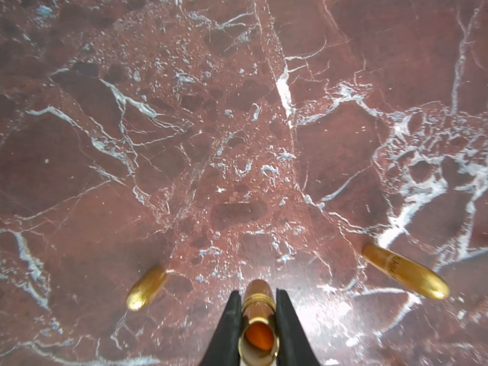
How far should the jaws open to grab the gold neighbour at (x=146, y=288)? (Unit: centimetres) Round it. Roughly 2 centimetres.
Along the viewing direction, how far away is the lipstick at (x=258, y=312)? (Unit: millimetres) Roughly 77 millimetres.
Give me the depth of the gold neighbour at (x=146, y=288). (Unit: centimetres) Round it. Roughly 16 centimetres.
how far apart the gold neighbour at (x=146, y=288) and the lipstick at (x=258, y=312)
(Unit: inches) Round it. Roughly 5 inches.
